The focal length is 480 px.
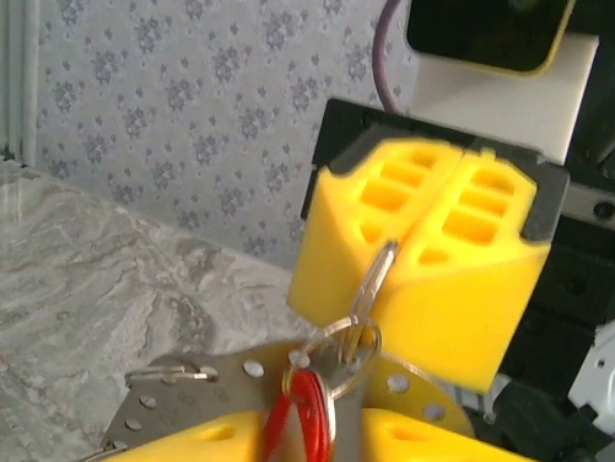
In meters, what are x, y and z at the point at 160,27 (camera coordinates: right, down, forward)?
(-0.203, -0.279, 0.671)

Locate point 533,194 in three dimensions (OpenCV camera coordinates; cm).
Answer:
(5.2, -0.8, 11.1)

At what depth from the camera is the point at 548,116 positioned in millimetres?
145

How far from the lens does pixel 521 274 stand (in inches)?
3.55

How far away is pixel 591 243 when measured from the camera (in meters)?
0.144

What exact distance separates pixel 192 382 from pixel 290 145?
62.6cm

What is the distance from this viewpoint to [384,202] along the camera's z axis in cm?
10.7

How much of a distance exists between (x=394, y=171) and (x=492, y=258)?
3.6 centimetres

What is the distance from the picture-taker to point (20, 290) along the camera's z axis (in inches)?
19.86

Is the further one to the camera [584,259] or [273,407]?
[584,259]

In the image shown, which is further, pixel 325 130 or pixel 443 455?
pixel 325 130

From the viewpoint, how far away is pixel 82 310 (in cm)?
50.9

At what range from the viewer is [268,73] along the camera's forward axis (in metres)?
0.669

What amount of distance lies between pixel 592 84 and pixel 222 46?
1.833 feet

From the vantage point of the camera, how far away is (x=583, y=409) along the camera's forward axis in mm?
385

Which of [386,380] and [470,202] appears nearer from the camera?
[386,380]

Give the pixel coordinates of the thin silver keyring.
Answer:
(350, 333)

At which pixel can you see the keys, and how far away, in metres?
(314, 424), 0.081 metres

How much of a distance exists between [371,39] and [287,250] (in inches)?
13.14
